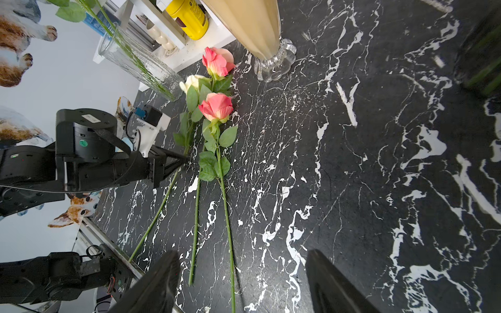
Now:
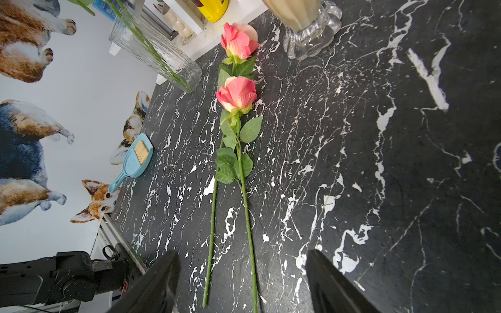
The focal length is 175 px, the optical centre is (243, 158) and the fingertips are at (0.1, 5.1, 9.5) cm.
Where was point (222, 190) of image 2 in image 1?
[205, 187]
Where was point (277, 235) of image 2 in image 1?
[248, 219]
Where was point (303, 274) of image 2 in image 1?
[267, 245]
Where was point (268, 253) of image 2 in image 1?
[242, 234]
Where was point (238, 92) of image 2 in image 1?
[217, 106]
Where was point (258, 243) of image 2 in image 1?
[234, 227]
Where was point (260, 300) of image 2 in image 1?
[236, 270]
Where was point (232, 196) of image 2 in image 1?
[213, 191]
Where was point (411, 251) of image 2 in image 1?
[334, 220]
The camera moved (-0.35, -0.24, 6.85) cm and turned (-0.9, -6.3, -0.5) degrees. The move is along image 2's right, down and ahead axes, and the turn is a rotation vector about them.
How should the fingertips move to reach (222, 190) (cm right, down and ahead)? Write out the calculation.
In image 1: (205, 187)
Lens distortion: small
With the camera's turn undone = (205, 187) rotated by (0.9, 6.3, 0.5) degrees = (225, 183)
Disparity in y = 183 - 190 = -7 px, too small to triangulate
Estimated depth ≈ 33.3 cm
Right of the camera ≈ -3.9 cm
Down from the camera ≈ 5.6 cm
From the fingertips = (right, down, depth) - fingertips = (-3.9, 5.6, 33.3) - (0.1, 5.1, 9.5) = (-4.0, 0.5, 23.8) cm
Between the fingers? no
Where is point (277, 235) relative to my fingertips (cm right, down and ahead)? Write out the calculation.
In image 1: (248, 219)
Lens distortion: small
With the camera's turn undone = (248, 219) rotated by (0.9, 6.3, 0.5) degrees = (267, 217)
Disparity in y = 217 - 235 = -18 px
Pixels from centre = 217 - 158 = 59 px
Depth = (focal length * move down - pixels from centre * move ahead) / disparity = (175 * (-0.24) - 59 * 6.85) / (-18) = (-42 - 404.15) / (-18) = -446.15 / (-18) = 24.8 cm
Right of the camera ≈ 4.8 cm
Down from the camera ≈ 10.1 cm
From the fingertips = (right, down, depth) - fingertips = (4.8, 10.1, 24.8) - (0.1, 5.1, 9.5) = (4.7, 5.0, 15.3) cm
Between the fingers? no
